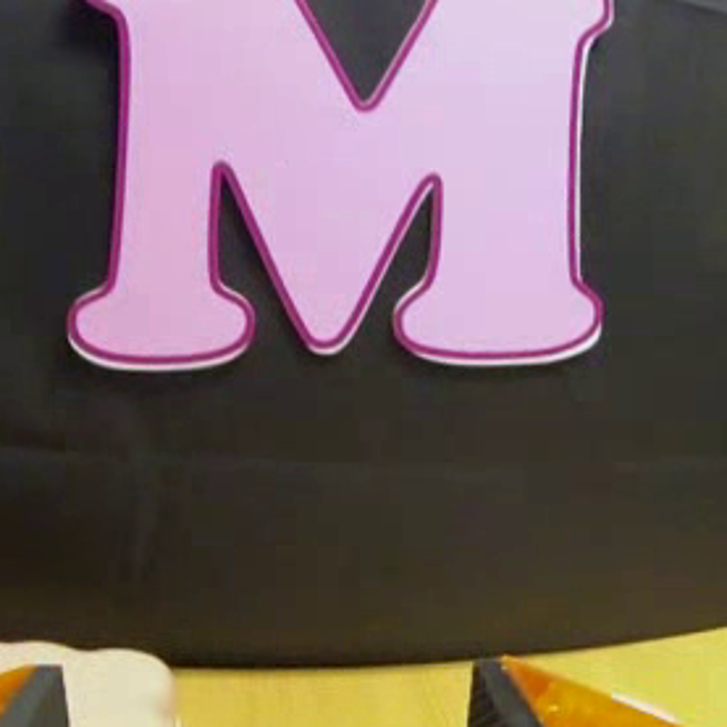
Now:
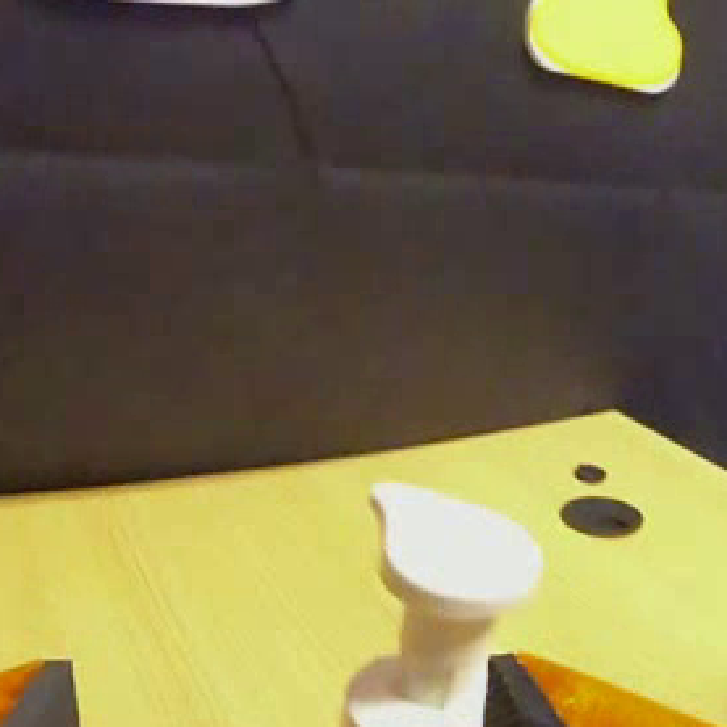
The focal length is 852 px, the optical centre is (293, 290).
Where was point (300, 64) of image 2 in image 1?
[591, 392]
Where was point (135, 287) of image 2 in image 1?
[471, 540]
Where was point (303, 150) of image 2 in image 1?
[593, 448]
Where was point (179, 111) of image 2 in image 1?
[510, 430]
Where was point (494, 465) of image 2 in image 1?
[718, 653]
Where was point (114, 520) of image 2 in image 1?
[435, 689]
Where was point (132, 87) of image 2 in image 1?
[479, 417]
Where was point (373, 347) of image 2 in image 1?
[634, 572]
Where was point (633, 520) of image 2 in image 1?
out of view
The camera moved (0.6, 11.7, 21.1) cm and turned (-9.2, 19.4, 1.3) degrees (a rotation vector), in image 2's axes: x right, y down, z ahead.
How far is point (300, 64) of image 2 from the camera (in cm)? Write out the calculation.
Match in image 1: (591, 392)
Lens distortion: too large to triangulate
Depth by eye ~ 44.1 cm
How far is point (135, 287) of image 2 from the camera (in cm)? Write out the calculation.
Match in image 1: (471, 540)
Lens distortion: too large to triangulate
Depth by eye ~ 45.7 cm
